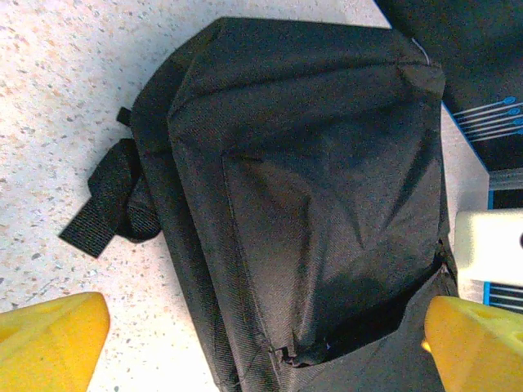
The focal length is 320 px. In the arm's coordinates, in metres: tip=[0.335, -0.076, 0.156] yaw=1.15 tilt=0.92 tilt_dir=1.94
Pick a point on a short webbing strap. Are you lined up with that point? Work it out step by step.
Short webbing strap: pixel (111, 208)
Where the gripper would land if lowered vertically: (110, 270)
Gap right in the image: about -0.007 m
Gap up in the image: about 0.037 m
Image right, in the arm's axes = (cos(yaw), sin(yaw)) = (cos(1.15), sin(1.15)) = (0.408, 0.913)
Image up, in the arm's axes = (-sin(yaw), cos(yaw)) = (-0.913, 0.408)
Move = gap right * image right + gap up * image up = -0.007 * (0.408, 0.913) + 0.037 * (-0.913, 0.408) = (-0.037, 0.009) m
New position = tip + move = (0.335, -0.076) + (-0.037, 0.009) = (0.298, -0.067) m
Distance to move = sqrt((-0.037)^2 + 0.009^2) = 0.038 m
Lined up (within 0.02 m)? 0.038 >= 0.02, so no
